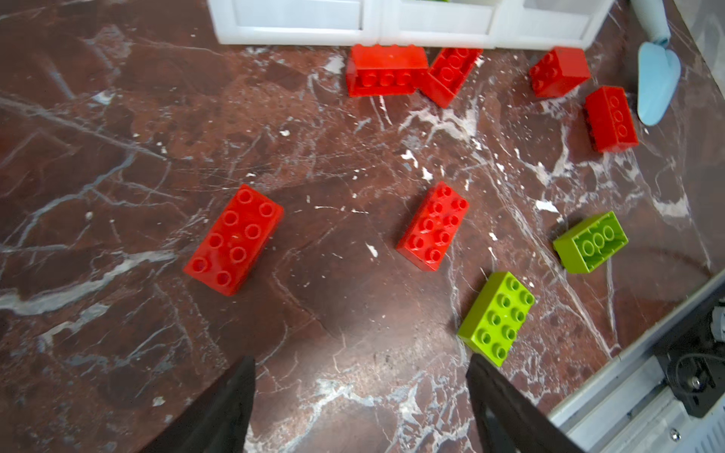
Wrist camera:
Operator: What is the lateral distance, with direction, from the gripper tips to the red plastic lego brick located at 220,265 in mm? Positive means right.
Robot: -87
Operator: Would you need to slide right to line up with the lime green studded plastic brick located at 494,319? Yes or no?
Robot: yes
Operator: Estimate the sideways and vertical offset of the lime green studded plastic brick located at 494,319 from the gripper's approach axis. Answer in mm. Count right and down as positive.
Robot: [107, 64]
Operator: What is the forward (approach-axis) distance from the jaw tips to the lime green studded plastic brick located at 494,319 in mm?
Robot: 85
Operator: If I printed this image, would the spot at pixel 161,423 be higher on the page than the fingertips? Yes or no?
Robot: no
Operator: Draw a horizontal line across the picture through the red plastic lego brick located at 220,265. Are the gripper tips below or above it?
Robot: below
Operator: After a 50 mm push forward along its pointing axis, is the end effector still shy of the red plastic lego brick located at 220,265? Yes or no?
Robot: yes
